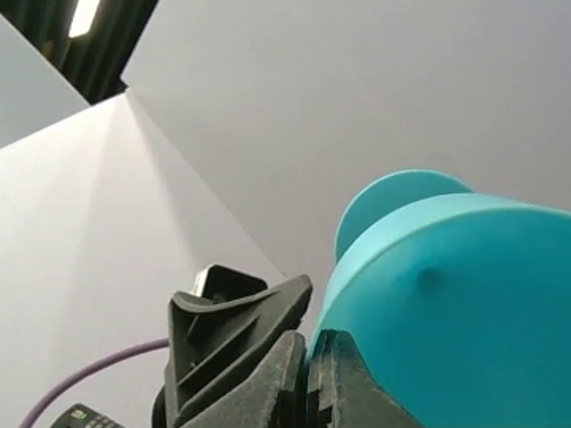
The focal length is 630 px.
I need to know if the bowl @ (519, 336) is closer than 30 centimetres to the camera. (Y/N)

Y

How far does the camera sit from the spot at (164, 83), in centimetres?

110.1

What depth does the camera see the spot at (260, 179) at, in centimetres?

106.4

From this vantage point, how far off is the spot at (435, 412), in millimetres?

173

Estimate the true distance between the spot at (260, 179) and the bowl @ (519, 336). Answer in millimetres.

905

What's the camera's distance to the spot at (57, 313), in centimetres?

92.9

